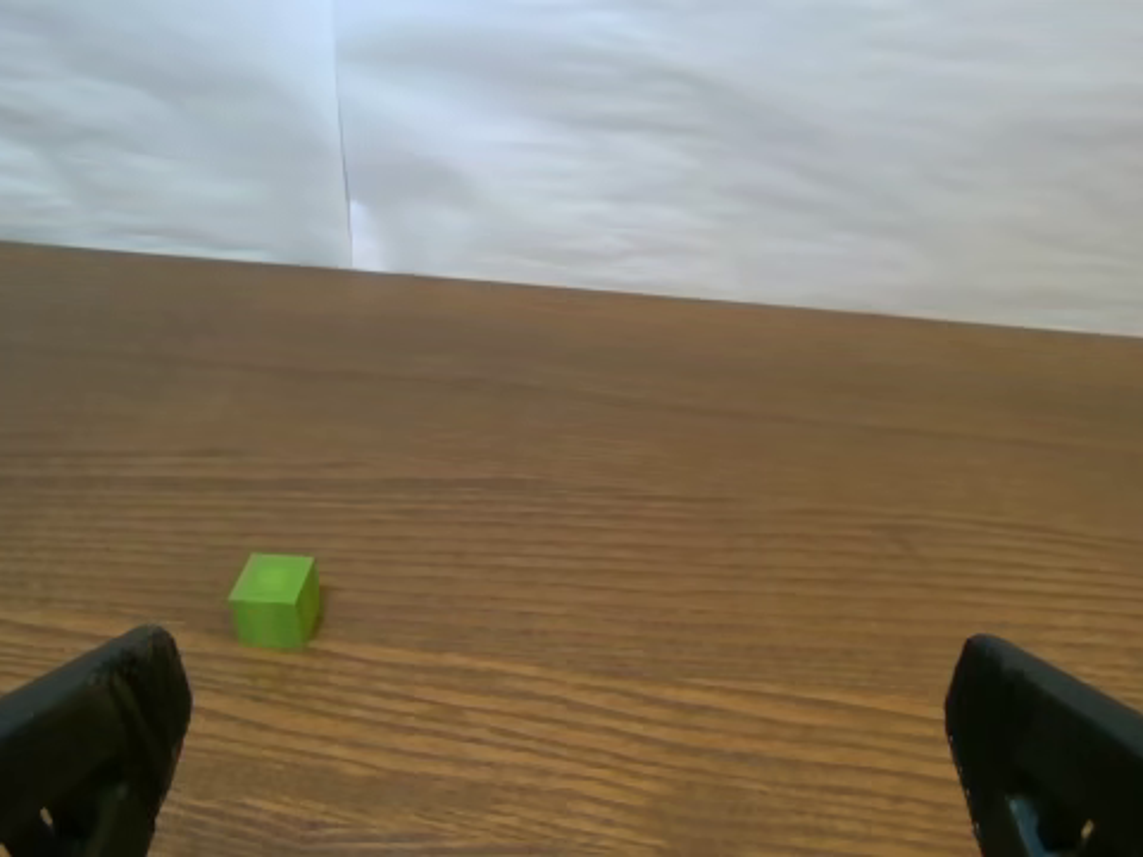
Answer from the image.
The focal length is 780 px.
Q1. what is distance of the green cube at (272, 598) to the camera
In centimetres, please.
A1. It's about 30 centimetres away.

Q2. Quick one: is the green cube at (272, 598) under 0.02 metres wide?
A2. no

